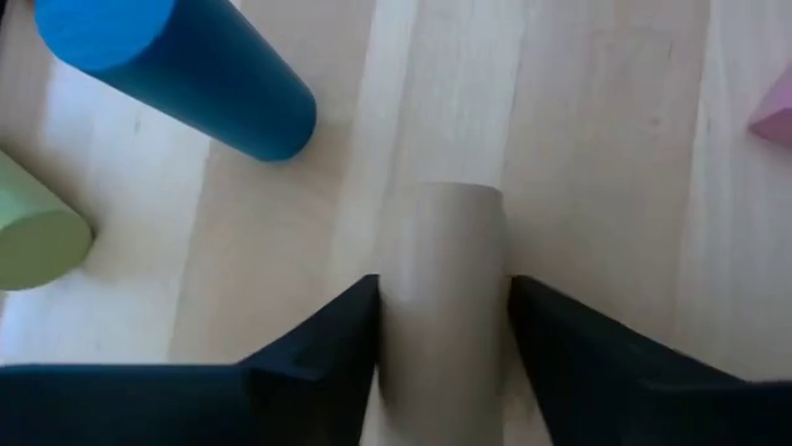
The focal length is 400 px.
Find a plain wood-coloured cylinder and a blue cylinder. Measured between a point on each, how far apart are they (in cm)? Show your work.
Plain wood-coloured cylinder: at (443, 270), depth: about 8.8 cm
Blue cylinder: at (180, 51), depth: about 7.1 cm
Gap in the image plane: about 6.4 cm
Depth gap = 8.8 - 7.1 = 1.7 cm
Total distance = sqrt(gap in the image plane^2 + depth gap^2) = sqrt(6.4^2 + 1.7^2) = 6.6 cm
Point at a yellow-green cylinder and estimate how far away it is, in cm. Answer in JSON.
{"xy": [45, 233], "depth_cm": 11.9}
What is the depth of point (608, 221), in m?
0.103
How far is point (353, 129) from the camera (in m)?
0.118
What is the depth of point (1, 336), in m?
0.133
